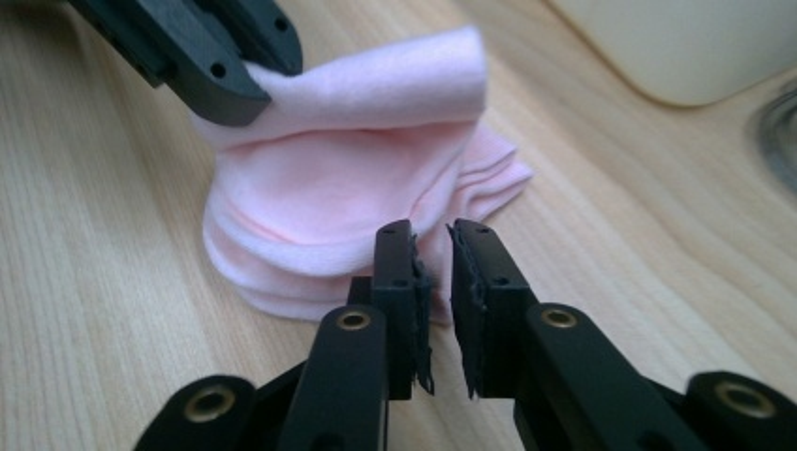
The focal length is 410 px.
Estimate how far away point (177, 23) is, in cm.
8.1
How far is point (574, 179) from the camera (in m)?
0.147
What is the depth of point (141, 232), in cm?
12.7
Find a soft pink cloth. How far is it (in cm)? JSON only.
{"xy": [367, 153], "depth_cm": 10.1}
